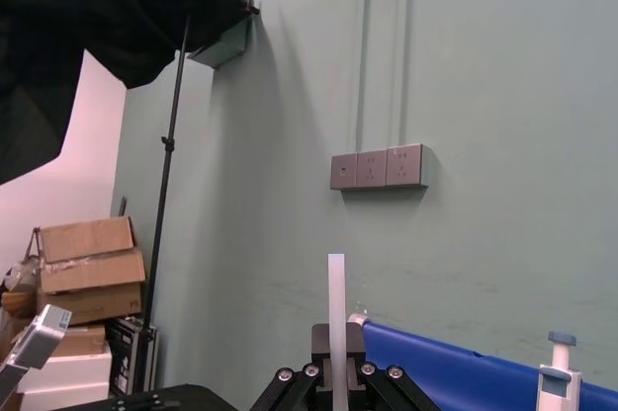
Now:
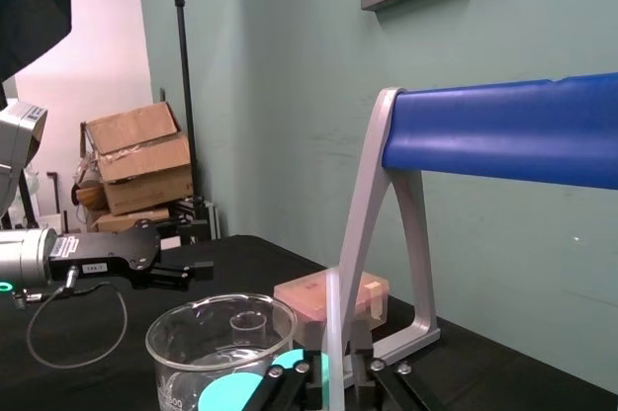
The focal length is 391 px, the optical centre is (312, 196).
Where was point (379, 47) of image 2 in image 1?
[341, 220]
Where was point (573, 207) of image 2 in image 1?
hidden
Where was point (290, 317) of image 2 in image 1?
out of view
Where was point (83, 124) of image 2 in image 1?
[36, 230]
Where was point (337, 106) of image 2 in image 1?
[299, 260]
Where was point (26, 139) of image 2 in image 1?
[54, 346]
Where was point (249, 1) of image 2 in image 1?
[230, 149]
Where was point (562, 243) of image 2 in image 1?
out of view
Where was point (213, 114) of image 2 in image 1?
[173, 236]
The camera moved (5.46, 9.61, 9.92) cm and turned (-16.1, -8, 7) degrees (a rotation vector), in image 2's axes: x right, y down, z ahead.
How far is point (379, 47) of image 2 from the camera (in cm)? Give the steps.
Match in image 1: (341, 220)
Lens distortion: small
Corrected for the turn = (341, 220) rotated by (16.1, 8, -7) degrees = (394, 101)
Shift in y = 101 - 47 = 54 px
Pixels from centre = 101 - 196 = -95 px
Depth = (focal length * move down - pixels from centre * move ahead) / shift = (391 * 9.61 - (-95) * 9.92) / 54 = (3757.51 - (-942.4)) / 54 = 4699.91 / 54 = 87.0 cm
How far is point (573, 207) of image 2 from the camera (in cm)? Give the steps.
Match in image 1: hidden, so can't triangulate
Estimated depth ~ 58.4 cm
